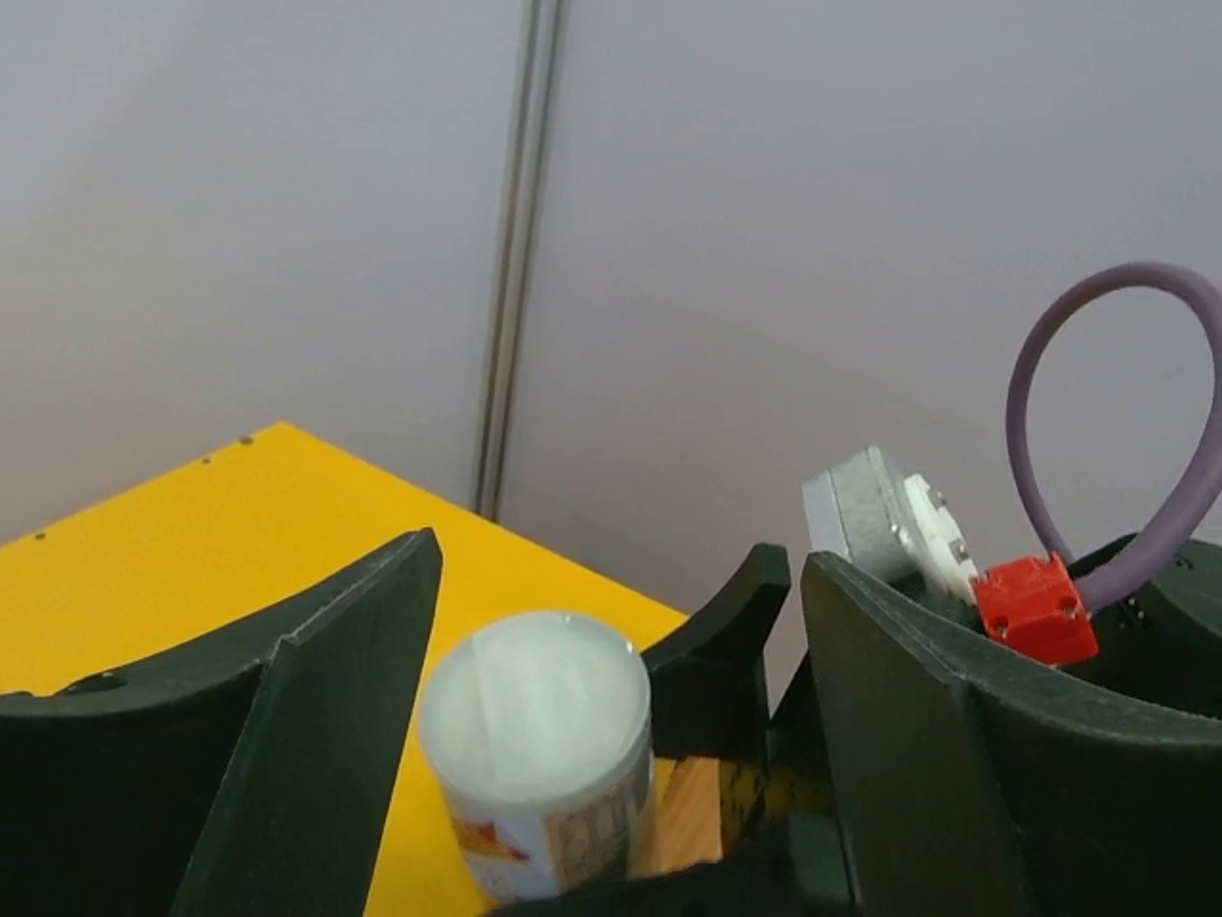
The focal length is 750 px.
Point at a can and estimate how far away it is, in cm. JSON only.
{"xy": [539, 746], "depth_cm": 19.7}
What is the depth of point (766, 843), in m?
0.180
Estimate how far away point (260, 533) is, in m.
0.433
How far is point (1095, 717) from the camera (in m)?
0.068
